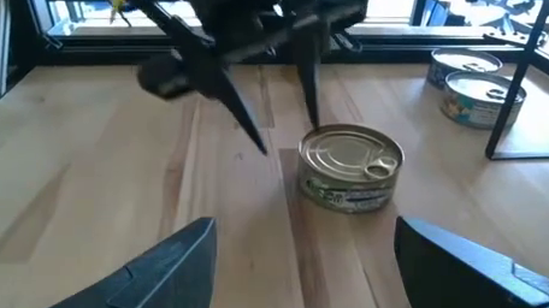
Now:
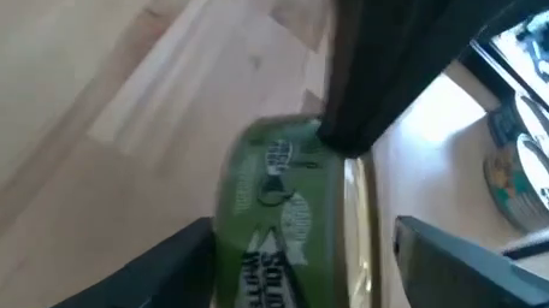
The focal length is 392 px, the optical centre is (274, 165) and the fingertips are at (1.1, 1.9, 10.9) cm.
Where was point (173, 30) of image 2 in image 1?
[187, 170]
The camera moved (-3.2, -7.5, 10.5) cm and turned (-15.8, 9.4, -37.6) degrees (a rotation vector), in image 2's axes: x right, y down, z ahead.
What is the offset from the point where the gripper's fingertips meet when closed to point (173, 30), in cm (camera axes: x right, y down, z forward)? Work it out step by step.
Same point in image 1: (187, 170)
Lens distortion: small
Without the rotation = (187, 170) rotated by (15.8, -9.4, 37.6) degrees = (168, -19)
Parallax in y = -19 - 30 = -49 px
Pixels from centre = -19 - 165 = -184 px
Depth = (focal length * move down - pixels from centre * move ahead) / parallax = (392 * (-7.5) - (-184) * 10.5) / (-49) = (-2940 - (-1932)) / (-49) = -1008 / (-49) = 20.6 cm
Right of the camera = (x - centre x) * depth / focal length = (173 - 274) * 20.6 / 392 = -5.3 cm
Down from the camera = (y - centre y) * depth / focal length = (30 - 165) * 20.6 / 392 = -7.1 cm
Offset = (right, down, depth) - fingertips = (-5.3, -7.1, 20.6) - (1.1, 1.9, 10.9) = (-6.4, -9.0, 9.7) cm
Is that point where the fingertips would close? no
